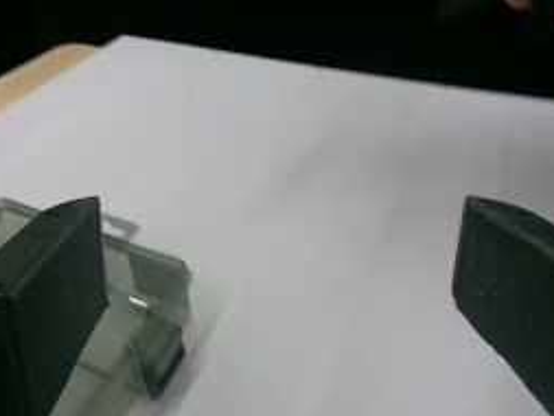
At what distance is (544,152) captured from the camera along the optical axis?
1.286 feet

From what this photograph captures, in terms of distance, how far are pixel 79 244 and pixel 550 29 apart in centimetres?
26.8

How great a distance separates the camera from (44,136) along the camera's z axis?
390 millimetres

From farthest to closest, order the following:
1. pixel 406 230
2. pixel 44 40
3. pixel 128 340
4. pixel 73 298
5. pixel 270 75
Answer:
pixel 44 40 → pixel 270 75 → pixel 406 230 → pixel 128 340 → pixel 73 298

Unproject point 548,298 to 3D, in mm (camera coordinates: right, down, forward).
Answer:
(42, 14, 77)

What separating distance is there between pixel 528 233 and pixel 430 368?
18.2 cm

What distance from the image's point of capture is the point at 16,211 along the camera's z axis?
26.9 centimetres

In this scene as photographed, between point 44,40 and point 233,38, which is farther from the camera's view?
point 44,40

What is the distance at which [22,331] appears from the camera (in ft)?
0.213

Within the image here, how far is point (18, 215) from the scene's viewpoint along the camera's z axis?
10.67 inches

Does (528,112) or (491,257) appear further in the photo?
(528,112)

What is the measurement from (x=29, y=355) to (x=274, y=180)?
0.966 feet

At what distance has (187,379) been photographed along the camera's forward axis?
0.764 feet

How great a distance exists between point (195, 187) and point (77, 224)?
0.872ft

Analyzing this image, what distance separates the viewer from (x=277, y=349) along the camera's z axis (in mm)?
248

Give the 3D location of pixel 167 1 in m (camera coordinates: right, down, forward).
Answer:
(-0.221, -0.416, 0.925)

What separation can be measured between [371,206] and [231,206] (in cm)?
9.7

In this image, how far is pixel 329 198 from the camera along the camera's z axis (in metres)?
0.342

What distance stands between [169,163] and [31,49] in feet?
3.755

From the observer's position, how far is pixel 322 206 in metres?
0.335

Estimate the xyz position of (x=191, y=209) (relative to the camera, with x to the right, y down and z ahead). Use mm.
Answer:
(-60, 1, 329)

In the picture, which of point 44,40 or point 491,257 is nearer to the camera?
point 491,257

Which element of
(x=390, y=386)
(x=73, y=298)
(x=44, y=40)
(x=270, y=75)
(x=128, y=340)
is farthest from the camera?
(x=44, y=40)
